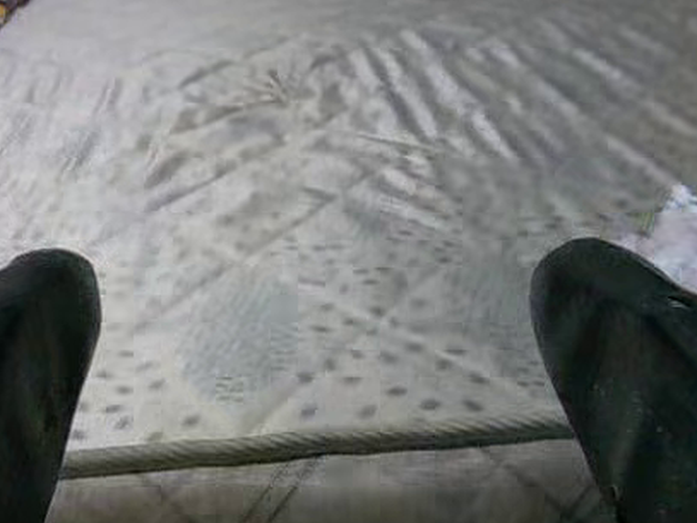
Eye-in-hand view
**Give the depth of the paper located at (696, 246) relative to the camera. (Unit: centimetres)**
I'd estimate 33.8 centimetres.

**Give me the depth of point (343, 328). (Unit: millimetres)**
It's about 361 millimetres away.

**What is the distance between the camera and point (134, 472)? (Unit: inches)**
Depth: 11.6 inches.

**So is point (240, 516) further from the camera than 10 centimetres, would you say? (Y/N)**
Y.

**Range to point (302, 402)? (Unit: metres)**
Depth: 0.322 metres.

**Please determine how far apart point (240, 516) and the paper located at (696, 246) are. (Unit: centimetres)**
Best guess: 24.1 centimetres.

